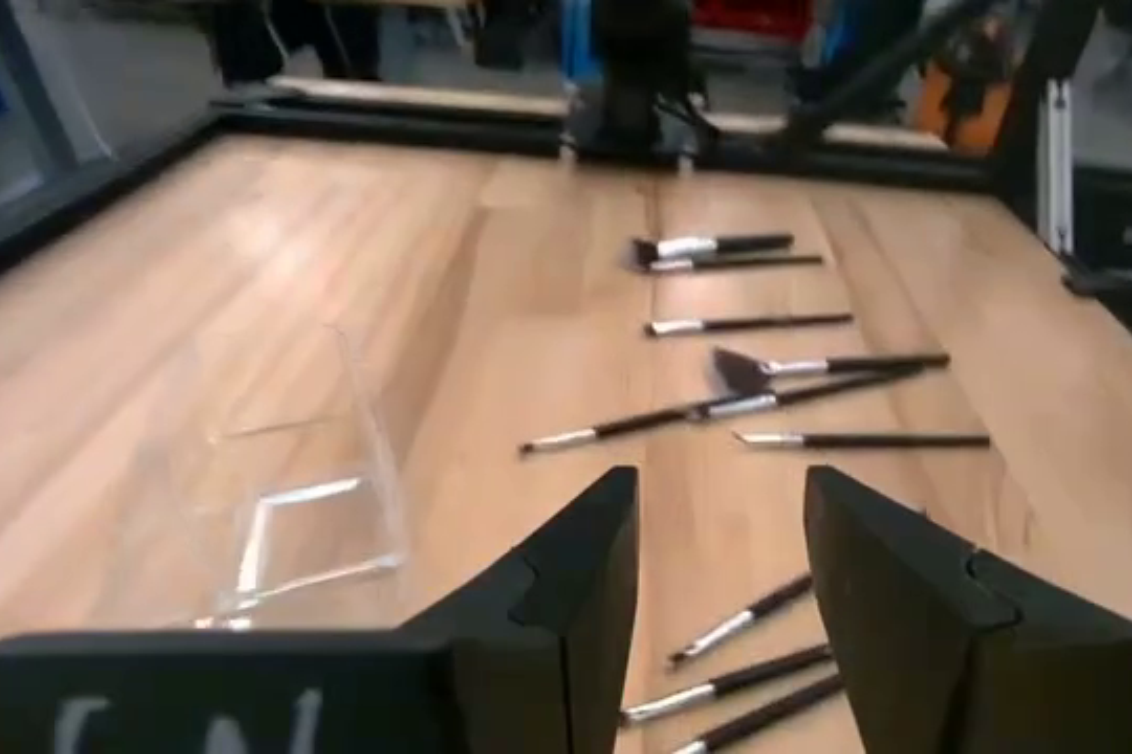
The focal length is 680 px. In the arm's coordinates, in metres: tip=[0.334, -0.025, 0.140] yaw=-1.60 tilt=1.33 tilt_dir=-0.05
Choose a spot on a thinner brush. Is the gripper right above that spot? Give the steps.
Thinner brush: at (757, 673)
Where the gripper would land: below the picture
Error right in the picture ~ 0.036 m
Error up in the picture ~ 0.064 m
Picture right, in the arm's axes = (cos(yaw), sin(yaw)) = (cos(-1.60), sin(-1.60)) = (-0.029, -1.000)
Picture up, in the arm's axes = (-sin(yaw), cos(yaw)) = (1.000, -0.029)
Move = error right * picture right + error up * picture up = 0.036 * (-0.029, -1.000) + 0.064 * (1.000, -0.029) = (0.063, -0.038) m
Target = tip + move = (0.334, -0.025) + (0.063, -0.038) = (0.397, -0.063) m
Length of the move = sqrt(0.063**2 + (-0.038)**2) = 0.074 m
Lined up (within 0.02 m)? 0.074 >= 0.02, so no
